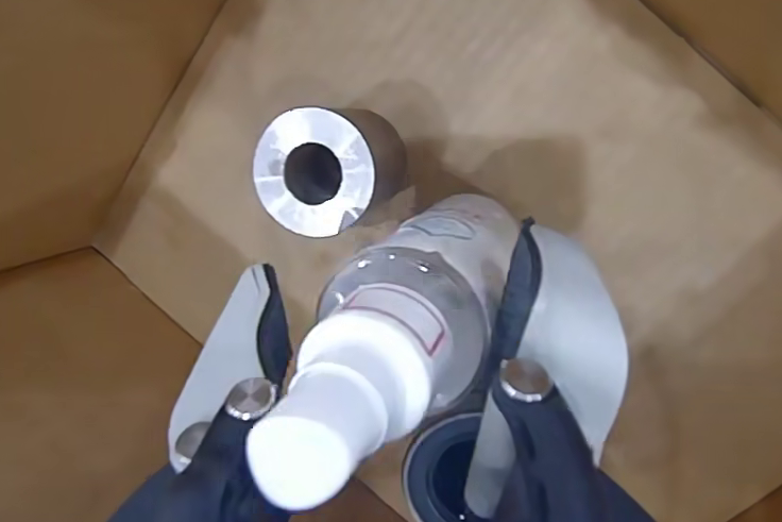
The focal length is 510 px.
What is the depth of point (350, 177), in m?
0.146
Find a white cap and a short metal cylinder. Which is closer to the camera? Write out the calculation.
White cap: at (322, 439), depth ≈ 7.4 cm
Short metal cylinder: at (313, 172), depth ≈ 15.5 cm
Compare the depths: 7.4 < 15.5
Closer to the camera: white cap
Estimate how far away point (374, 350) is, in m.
0.087
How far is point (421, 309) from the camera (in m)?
0.097
